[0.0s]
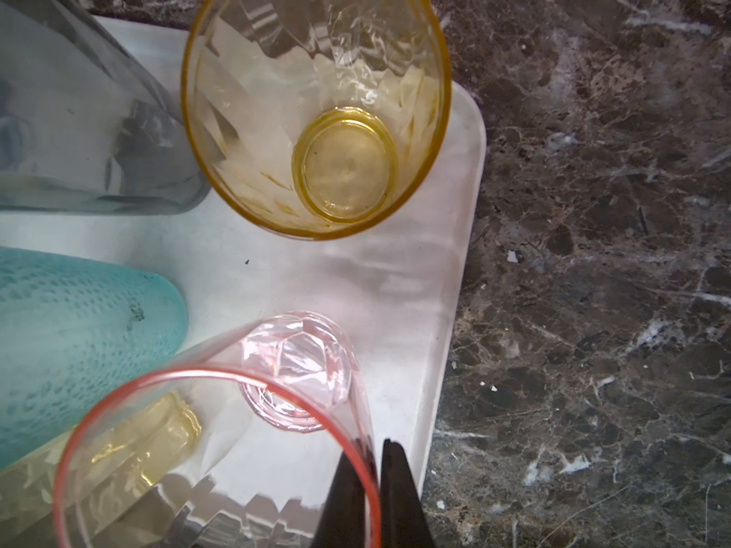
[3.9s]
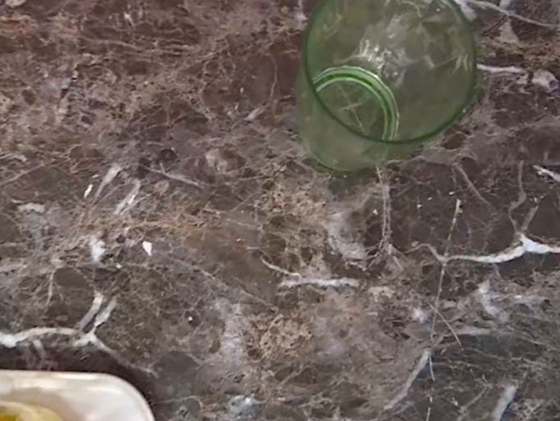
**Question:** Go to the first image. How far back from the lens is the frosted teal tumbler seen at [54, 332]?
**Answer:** 4.2 inches

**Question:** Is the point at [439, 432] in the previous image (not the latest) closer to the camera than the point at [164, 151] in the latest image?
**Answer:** Yes

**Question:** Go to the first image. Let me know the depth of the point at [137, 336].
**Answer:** 5.8 inches

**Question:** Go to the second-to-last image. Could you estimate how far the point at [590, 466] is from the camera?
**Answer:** 7.7 inches

